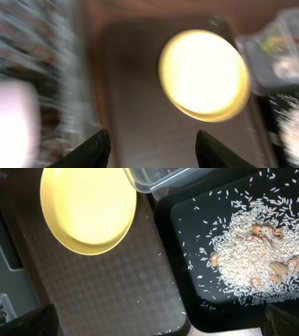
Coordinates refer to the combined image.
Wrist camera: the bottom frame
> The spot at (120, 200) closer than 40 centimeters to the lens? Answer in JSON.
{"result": true}
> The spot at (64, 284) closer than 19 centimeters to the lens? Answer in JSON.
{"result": false}
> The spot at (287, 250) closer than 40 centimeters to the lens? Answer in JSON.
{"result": true}
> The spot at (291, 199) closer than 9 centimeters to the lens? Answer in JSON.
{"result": false}
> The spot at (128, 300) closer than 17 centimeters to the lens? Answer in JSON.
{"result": false}
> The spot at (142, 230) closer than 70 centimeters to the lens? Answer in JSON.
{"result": true}
